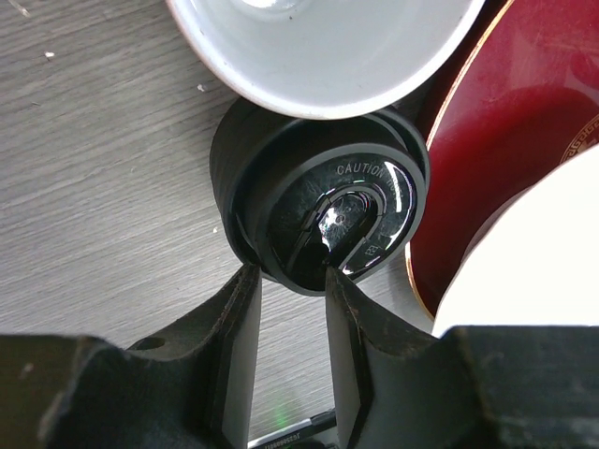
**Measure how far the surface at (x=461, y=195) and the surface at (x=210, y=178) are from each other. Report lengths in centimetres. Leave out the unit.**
14.8

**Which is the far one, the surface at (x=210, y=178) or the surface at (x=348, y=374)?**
surface at (x=210, y=178)

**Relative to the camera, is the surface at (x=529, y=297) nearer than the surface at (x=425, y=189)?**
No

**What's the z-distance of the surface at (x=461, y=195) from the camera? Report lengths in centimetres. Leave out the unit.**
22.2

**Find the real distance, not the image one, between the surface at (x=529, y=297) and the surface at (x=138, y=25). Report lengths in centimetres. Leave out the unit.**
29.3

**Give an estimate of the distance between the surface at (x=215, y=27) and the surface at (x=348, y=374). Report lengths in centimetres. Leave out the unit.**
8.0

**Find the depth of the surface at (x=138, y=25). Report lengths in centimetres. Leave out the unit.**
13.9

